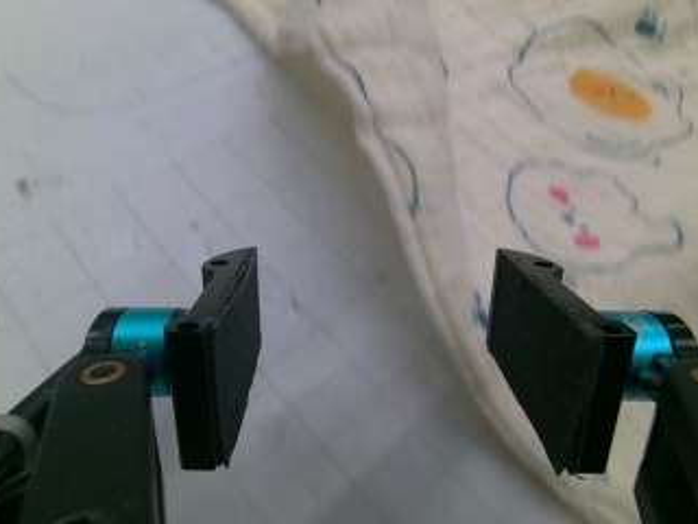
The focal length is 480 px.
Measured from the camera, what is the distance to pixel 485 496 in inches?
4.43

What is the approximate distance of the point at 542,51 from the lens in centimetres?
22.0

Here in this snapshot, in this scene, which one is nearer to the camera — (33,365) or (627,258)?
(33,365)

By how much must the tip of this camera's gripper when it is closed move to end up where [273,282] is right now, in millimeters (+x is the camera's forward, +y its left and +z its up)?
(20, 26, 2)

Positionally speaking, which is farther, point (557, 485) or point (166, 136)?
point (166, 136)

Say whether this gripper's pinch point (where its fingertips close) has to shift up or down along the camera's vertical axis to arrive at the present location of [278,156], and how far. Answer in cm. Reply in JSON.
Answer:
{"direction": "up", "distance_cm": 4.3}

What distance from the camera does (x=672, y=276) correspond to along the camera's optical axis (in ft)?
0.491

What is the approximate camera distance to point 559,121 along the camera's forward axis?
195 millimetres

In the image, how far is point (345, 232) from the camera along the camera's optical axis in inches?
5.81

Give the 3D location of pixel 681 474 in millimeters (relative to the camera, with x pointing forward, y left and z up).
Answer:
(63, -43, -28)

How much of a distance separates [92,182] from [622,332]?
0.143m

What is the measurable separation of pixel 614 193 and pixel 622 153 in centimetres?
2.4

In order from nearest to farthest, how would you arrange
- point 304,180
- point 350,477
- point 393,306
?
point 350,477 < point 393,306 < point 304,180

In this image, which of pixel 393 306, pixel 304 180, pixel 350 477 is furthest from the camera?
pixel 304 180

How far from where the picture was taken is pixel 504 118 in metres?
0.190

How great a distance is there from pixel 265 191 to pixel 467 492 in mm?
102

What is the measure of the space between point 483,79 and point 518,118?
0.025m

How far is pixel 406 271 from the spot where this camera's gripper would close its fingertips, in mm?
33

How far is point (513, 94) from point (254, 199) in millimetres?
122

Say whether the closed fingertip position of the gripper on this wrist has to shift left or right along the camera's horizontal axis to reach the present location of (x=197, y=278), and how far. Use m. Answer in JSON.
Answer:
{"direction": "left", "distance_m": 0.047}

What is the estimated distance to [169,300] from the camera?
0.413 ft

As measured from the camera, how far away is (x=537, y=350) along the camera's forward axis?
0.266ft

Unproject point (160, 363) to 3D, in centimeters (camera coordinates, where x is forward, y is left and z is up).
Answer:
(7.3, 3.0, -1.6)

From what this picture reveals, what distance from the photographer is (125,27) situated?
18.5 cm

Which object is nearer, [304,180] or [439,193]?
[439,193]

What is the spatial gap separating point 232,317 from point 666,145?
0.198m

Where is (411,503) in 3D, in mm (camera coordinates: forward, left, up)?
(109, -14, -55)
